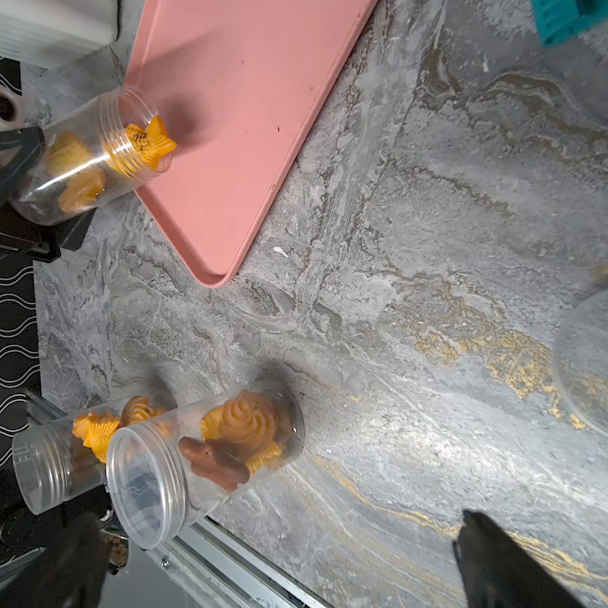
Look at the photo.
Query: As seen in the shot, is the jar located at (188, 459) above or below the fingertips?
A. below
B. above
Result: B
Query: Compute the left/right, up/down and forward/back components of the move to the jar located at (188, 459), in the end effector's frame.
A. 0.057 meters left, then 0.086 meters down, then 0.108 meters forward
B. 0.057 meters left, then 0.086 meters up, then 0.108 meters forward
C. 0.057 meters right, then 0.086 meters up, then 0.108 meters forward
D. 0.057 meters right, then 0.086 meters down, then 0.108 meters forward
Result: A
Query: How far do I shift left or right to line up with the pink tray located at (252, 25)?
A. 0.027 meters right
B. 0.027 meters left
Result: B
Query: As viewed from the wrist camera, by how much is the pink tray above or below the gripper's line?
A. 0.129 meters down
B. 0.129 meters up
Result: B
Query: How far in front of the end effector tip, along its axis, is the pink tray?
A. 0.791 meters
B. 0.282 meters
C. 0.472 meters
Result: B
